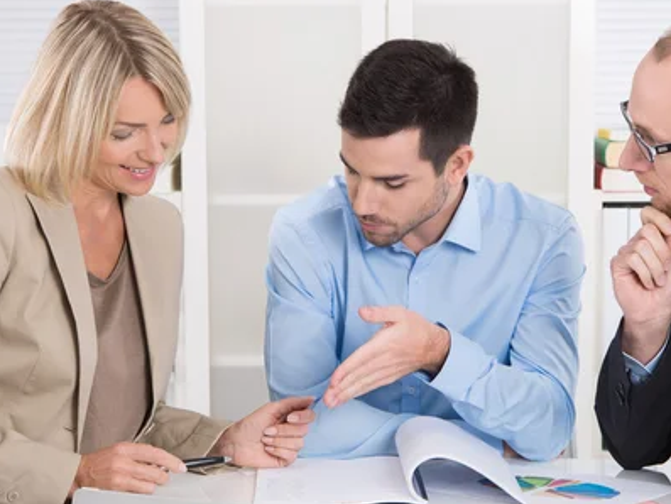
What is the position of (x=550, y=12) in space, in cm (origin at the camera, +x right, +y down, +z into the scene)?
(64, -72, 374)

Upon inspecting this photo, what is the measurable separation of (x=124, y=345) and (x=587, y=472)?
81cm

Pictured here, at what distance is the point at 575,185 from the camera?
3714 millimetres

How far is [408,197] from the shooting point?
2.23 m

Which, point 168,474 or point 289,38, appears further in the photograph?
point 289,38

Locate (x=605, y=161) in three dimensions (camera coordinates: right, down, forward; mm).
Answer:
(840, -281, 3856)

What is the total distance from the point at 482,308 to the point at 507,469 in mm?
499

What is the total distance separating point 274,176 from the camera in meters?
3.83

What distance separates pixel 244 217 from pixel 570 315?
1.75 m

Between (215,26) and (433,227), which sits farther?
(215,26)

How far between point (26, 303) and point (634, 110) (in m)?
0.98

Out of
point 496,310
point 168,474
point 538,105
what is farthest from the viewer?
point 538,105

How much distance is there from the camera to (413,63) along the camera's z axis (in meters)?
2.30

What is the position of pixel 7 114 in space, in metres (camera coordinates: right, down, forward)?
(-1.13, -0.48, 4.40)

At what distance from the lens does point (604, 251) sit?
12.5 feet

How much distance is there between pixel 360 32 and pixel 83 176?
71.8 inches

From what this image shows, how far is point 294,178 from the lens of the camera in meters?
3.83

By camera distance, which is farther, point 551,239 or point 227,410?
point 227,410

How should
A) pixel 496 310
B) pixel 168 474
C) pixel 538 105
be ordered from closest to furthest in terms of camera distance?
pixel 168 474 < pixel 496 310 < pixel 538 105

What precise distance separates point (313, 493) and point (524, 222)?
2.61ft

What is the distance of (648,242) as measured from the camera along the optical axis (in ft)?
6.18

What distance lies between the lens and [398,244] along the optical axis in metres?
2.30

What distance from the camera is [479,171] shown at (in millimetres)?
3767
